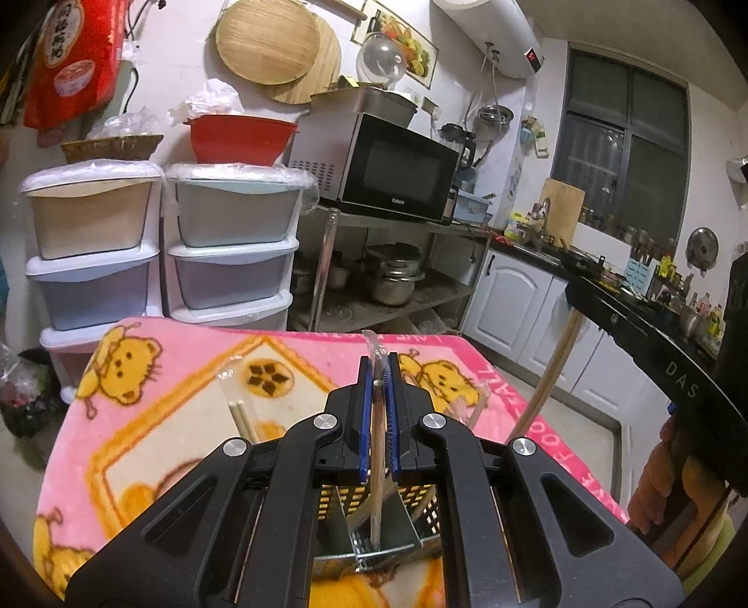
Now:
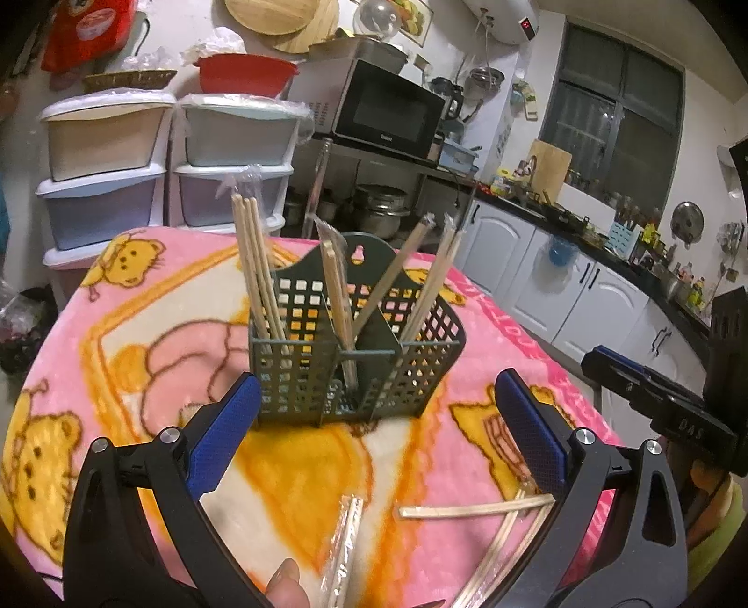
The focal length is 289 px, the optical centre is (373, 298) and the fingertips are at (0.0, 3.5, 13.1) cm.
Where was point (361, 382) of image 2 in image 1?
[383, 539]
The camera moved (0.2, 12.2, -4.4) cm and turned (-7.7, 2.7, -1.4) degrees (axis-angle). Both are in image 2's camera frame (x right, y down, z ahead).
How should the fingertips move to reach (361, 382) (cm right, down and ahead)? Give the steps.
In image 1: (383, 539)
Lens distortion: too large to triangulate
Depth by eye ≈ 24.8 cm
Right of the camera ≈ -1.1 cm
Down from the camera ≈ 7.4 cm
Offset = (right, down, depth) − fingertips = (-1.1, 7.4, 24.8) − (0.0, 3.5, 13.1) = (-1.1, 3.9, 11.7) cm
Would closing now pinch that exact spot? no
